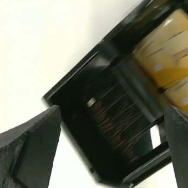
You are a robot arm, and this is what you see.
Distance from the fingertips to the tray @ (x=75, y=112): 19.5 centimetres.
